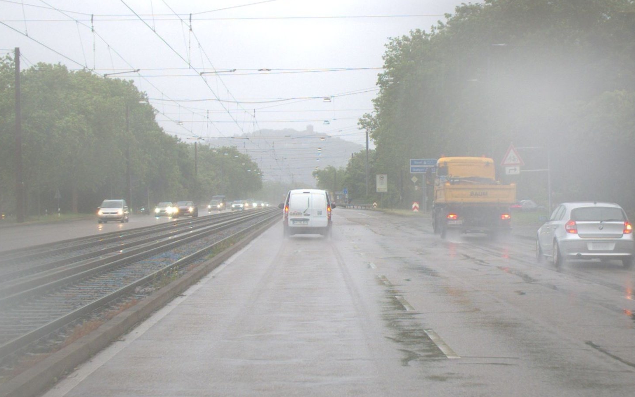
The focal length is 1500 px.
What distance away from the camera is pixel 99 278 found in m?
30.1

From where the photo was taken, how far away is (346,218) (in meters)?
52.9

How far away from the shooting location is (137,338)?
16.1 m

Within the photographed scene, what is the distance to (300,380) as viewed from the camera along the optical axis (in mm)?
12570

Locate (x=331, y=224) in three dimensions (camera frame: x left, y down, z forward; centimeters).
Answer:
(-50, 92, 5252)

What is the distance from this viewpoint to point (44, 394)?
11240 millimetres

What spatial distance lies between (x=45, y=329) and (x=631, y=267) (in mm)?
15380

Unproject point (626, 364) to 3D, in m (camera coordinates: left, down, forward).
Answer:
(-2.81, 1.50, 13.66)

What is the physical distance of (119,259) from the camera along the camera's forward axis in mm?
37955

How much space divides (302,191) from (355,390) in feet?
134

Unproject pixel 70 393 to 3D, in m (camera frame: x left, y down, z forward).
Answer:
(1.91, 1.50, 11.63)

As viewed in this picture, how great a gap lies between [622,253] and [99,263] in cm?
1175

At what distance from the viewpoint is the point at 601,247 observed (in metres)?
31.3

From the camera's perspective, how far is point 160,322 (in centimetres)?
1816

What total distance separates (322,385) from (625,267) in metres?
20.2

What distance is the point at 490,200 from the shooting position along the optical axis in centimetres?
5223

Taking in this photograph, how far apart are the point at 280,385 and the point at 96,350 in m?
2.30
